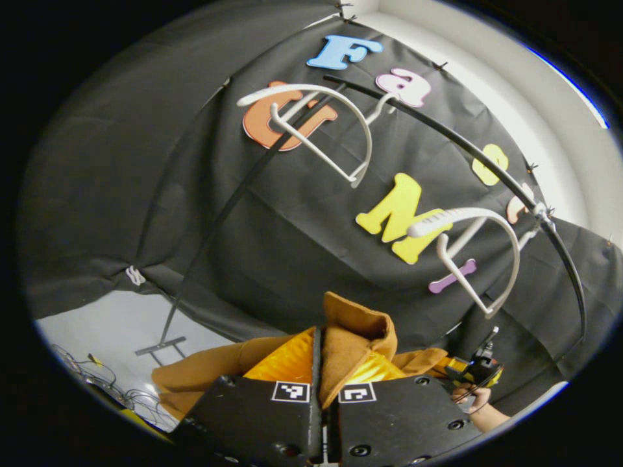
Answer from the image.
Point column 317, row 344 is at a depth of 10 cm.
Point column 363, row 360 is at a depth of 8 cm.
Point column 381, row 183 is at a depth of 67 cm.
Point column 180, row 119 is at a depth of 52 cm.
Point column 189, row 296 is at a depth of 92 cm.
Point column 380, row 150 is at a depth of 64 cm.
